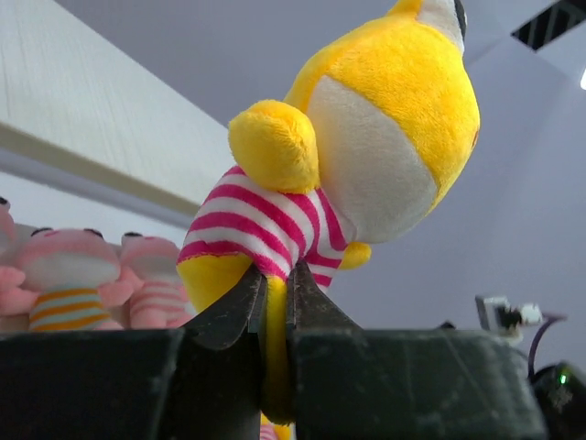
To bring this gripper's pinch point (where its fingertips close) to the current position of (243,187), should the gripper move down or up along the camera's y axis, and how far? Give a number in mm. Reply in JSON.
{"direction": "up", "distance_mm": 30}

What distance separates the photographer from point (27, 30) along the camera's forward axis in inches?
9.33

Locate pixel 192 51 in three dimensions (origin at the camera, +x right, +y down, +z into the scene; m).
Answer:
(-0.164, -0.276, 0.567)

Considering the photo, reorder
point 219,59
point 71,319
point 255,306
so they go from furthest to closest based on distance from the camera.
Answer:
point 219,59, point 71,319, point 255,306

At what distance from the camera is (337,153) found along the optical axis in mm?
128

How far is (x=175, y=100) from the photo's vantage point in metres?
0.387

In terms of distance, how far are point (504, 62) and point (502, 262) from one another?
0.500 m

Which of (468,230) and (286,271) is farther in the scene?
(468,230)

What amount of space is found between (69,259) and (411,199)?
407mm

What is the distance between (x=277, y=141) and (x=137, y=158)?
0.599 ft

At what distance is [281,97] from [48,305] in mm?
540

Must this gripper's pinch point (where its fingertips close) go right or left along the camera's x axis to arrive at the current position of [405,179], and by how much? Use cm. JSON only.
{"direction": "right", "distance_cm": 4.6}

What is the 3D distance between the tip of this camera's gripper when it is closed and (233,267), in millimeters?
33

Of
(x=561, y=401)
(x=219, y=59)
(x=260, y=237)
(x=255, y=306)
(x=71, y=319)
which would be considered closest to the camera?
(x=255, y=306)

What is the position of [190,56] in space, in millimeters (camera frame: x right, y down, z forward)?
(-168, -271, 572)

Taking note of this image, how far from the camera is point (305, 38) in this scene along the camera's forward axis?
25.06 inches

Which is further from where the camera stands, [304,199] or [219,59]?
[219,59]

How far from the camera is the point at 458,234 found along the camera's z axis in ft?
2.739

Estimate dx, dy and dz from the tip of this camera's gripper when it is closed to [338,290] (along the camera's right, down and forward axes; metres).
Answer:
(0.117, 0.153, 0.787)

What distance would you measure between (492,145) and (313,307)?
0.913m

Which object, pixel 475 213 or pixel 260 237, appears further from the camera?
pixel 475 213

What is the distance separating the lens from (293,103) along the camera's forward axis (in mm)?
131

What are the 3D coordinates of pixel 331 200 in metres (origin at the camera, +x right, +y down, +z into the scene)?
(0.013, -0.009, 0.132)

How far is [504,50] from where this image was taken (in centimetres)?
88.9

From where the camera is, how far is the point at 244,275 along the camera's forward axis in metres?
0.118

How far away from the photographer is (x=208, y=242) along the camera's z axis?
12.3 cm

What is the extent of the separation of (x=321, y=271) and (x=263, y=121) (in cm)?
6.2
